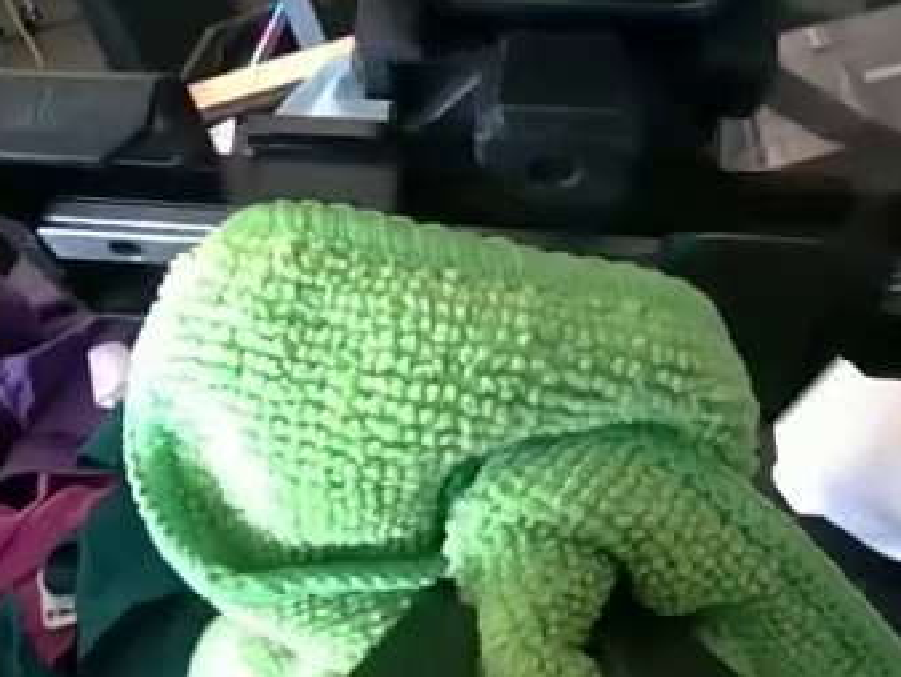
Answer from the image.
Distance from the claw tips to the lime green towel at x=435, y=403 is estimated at three centimetres.
